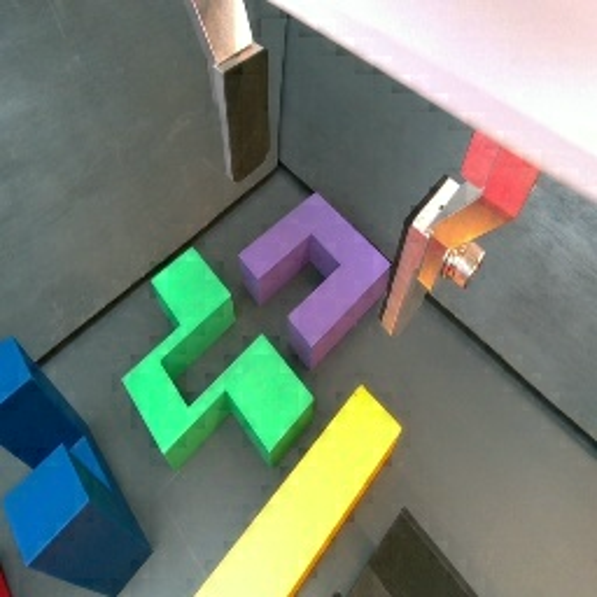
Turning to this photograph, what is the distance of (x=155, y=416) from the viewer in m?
0.27

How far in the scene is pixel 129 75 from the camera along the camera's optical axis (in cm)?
33.7

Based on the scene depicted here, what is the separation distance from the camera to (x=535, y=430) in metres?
0.29

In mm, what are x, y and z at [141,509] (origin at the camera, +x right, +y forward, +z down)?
(-110, 266, 115)

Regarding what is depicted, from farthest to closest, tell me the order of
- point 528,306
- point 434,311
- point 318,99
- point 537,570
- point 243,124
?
point 318,99 → point 434,311 → point 528,306 → point 537,570 → point 243,124

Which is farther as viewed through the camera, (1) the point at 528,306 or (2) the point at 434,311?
(2) the point at 434,311

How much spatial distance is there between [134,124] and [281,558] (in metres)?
0.31

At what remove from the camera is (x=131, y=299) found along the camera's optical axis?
351 millimetres

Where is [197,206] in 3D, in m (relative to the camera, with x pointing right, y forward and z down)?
(-0.099, 0.381, -0.074)

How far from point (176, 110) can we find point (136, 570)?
30.3 centimetres

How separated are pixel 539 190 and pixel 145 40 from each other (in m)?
0.36

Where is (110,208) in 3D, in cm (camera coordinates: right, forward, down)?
(-16.8, 33.7, -6.4)

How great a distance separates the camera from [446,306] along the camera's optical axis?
0.34 metres

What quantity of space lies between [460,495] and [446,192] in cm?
21.9

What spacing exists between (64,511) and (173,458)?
9.8 cm

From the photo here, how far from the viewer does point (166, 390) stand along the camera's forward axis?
276 millimetres

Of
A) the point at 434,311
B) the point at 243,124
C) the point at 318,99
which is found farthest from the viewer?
the point at 318,99

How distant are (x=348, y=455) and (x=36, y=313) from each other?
0.28 meters

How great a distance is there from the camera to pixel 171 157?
1.193 ft

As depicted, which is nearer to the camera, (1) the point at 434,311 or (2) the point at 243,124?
(2) the point at 243,124

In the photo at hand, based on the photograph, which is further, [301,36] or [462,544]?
[301,36]

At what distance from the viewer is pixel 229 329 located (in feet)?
1.10

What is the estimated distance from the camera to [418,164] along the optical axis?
1.105 feet
